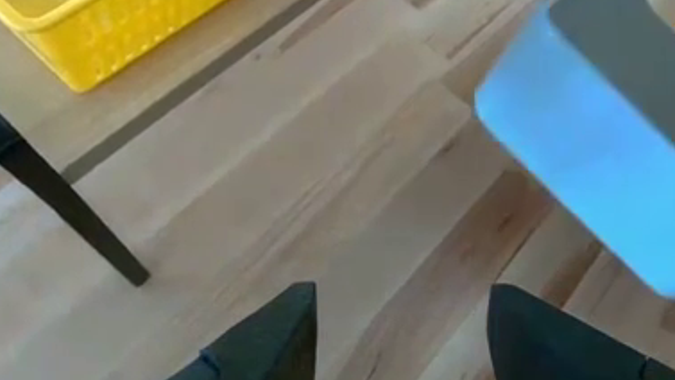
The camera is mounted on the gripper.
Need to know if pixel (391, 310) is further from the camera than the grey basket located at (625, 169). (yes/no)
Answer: Yes.
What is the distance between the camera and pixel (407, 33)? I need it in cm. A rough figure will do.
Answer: 46cm, roughly.
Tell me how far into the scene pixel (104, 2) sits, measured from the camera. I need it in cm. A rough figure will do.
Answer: 20cm or so.
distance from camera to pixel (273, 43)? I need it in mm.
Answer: I'd estimate 443mm.
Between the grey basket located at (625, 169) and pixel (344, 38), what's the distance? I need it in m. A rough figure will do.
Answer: Close to 0.24m.
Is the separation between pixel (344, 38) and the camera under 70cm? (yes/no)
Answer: Yes.
